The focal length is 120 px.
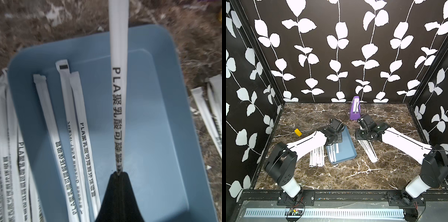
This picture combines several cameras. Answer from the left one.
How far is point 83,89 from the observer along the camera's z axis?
17.0 centimetres

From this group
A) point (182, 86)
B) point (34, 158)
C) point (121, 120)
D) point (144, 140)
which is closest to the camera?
point (121, 120)

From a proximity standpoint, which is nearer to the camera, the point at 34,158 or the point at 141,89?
the point at 34,158

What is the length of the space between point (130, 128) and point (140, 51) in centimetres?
10.7

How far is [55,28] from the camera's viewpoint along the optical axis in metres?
0.171

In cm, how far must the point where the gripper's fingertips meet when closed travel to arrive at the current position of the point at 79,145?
8.3

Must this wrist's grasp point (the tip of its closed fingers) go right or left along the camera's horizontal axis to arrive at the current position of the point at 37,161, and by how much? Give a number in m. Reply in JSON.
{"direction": "left", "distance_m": 0.082}

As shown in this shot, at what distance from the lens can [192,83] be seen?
0.642 ft

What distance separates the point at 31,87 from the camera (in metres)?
0.155

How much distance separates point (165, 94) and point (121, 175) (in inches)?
5.34

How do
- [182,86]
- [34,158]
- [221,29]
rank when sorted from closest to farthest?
1. [34,158]
2. [182,86]
3. [221,29]

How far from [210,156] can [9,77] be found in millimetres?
291

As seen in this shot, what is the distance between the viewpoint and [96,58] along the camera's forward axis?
17.2 cm

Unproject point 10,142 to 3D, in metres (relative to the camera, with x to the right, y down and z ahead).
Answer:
(-0.121, 0.035, 0.157)

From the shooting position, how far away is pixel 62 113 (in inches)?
6.54

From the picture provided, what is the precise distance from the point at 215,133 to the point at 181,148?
2.93 inches

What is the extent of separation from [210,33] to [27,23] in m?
0.282

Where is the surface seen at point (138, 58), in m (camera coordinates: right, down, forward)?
(0.041, -0.072, 0.181)

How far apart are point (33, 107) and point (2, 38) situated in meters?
0.098

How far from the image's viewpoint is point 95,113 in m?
0.172

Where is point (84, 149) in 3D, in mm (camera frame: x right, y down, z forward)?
(-34, 47, 166)

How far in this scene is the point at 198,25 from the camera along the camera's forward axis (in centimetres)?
19.8

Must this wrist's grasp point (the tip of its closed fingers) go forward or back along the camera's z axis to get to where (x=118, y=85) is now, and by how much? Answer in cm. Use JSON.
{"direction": "back", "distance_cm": 2.1}

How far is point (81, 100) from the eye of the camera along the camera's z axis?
16.8 cm

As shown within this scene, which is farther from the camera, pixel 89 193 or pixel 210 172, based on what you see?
pixel 210 172

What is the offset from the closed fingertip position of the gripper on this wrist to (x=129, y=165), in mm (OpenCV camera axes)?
(23, 23, 80)
